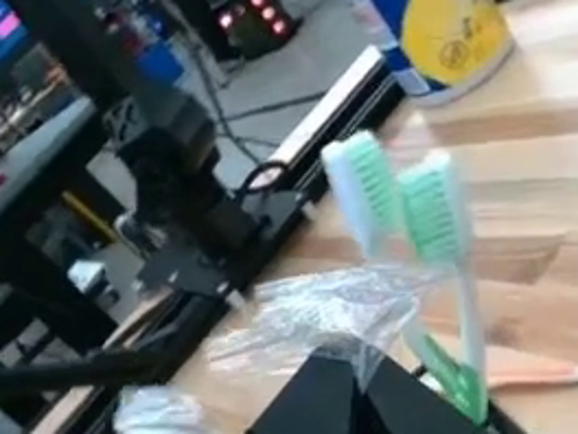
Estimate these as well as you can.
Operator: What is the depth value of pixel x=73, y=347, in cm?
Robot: 104.9 cm
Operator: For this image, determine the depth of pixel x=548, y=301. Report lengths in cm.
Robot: 38.2 cm
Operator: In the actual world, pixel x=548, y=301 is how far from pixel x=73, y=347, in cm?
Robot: 82.6 cm
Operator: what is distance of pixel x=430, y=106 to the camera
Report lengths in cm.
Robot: 66.3 cm
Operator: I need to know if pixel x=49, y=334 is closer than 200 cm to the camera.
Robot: yes
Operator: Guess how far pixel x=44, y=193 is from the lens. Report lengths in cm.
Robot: 104.1 cm
